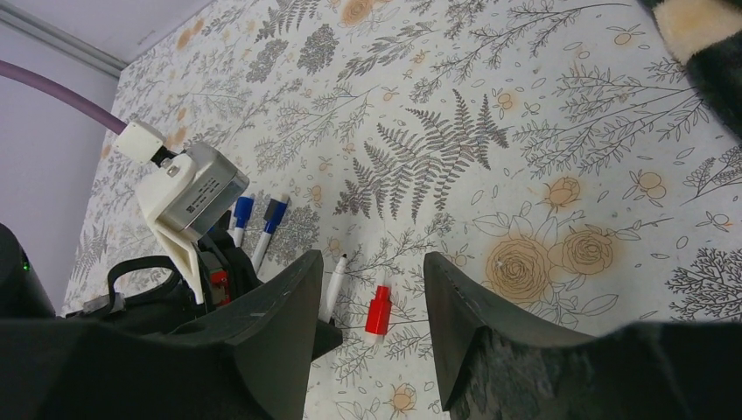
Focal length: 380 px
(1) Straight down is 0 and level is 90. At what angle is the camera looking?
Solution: approximately 38 degrees
